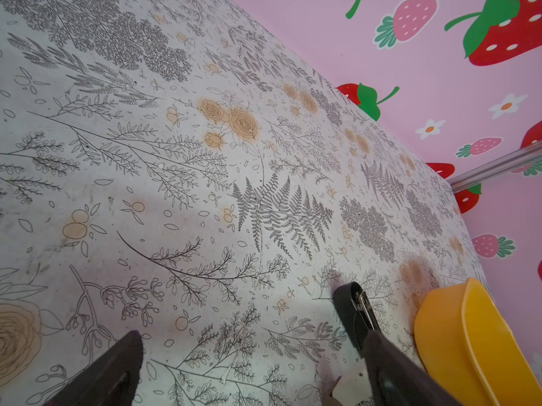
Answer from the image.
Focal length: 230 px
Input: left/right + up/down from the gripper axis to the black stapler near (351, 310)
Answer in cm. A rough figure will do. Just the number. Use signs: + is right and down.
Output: (+10, +11)
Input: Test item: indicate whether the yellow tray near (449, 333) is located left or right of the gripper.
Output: right
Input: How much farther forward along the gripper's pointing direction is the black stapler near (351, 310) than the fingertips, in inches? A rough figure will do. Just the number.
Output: 4
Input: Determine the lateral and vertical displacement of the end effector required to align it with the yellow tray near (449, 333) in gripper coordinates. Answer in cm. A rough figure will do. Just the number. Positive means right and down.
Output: (+24, +16)
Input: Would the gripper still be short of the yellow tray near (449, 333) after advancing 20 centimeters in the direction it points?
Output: No.
